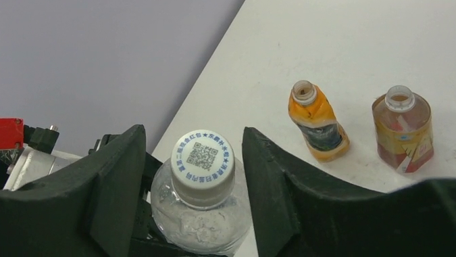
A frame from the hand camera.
Question: If your gaze crosses the photo side to side and lands on the orange bottle @ (311, 114) earlier than the white cap @ (202, 153), which edge is it heading toward, left or right?
A. right
B. left
Answer: B

Question: If the white cap @ (202, 153) and the orange bottle @ (311, 114) traded places in a tray, with the white cap @ (202, 153) moving to where the orange bottle @ (311, 114) is, which way in the image would the white cap @ (202, 153) move, left or right?
A. right
B. left
Answer: A

Question: Assuming identical actual sizes, which would cover fewer pixels: the orange bottle @ (311, 114) or the white cap @ (202, 153)?
A. the orange bottle
B. the white cap
Answer: A

Question: If I tell someone to run a cable straight from the camera to one object, which needs less cable, the orange bottle @ (311, 114) or the white cap @ (202, 153)?
A. the white cap
B. the orange bottle
Answer: A

